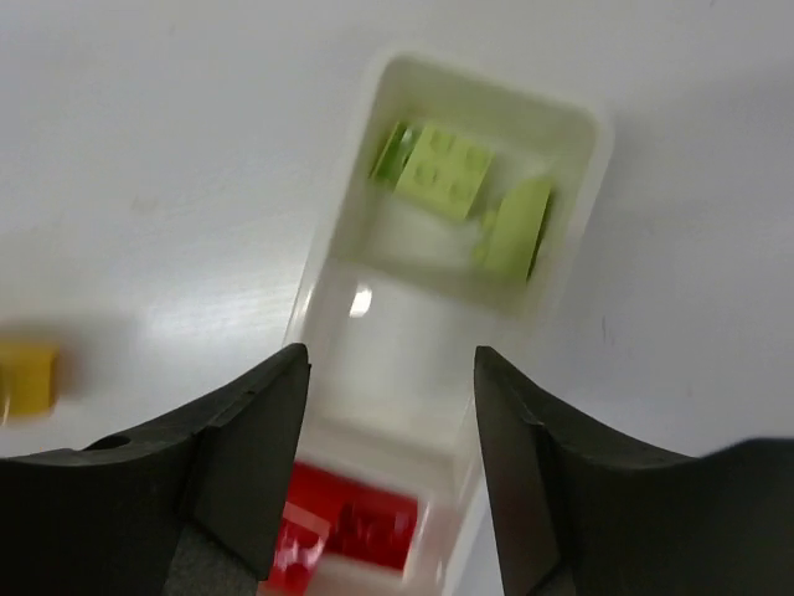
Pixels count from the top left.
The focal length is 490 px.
1. Is the lime green lego seen at (505, 251) to the gripper's left or to its right?
[A] right [B] left
A
2. Tell me whether the jaws would still fall short of the lime green lego seen at (505, 251) once pushed 16cm along their axis.
[A] No [B] Yes
A
